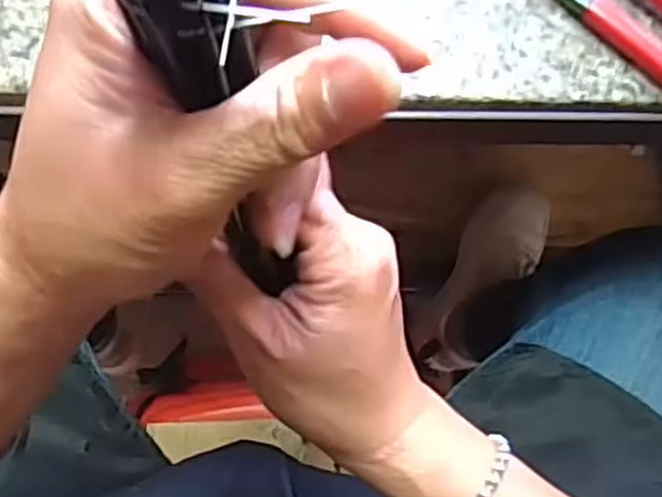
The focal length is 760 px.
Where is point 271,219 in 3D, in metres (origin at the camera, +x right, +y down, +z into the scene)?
(-0.014, -0.007, 0.184)

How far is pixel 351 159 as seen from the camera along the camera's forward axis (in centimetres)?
103.5

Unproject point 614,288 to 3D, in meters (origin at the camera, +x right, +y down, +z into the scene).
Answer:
(0.180, 0.025, 0.485)

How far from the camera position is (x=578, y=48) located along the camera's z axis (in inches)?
13.44

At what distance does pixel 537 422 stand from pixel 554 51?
234mm

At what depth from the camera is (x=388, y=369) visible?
27.0 cm

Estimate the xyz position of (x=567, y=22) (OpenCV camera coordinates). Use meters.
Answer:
(0.106, -0.101, 0.343)

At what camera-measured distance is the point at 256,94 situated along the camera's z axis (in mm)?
157

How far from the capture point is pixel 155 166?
0.521 feet

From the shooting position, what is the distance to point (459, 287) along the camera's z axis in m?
0.91

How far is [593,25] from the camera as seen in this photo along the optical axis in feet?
1.11

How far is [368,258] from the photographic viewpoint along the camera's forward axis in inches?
10.06

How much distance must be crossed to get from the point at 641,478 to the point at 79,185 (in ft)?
1.29

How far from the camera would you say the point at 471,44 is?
1.109ft
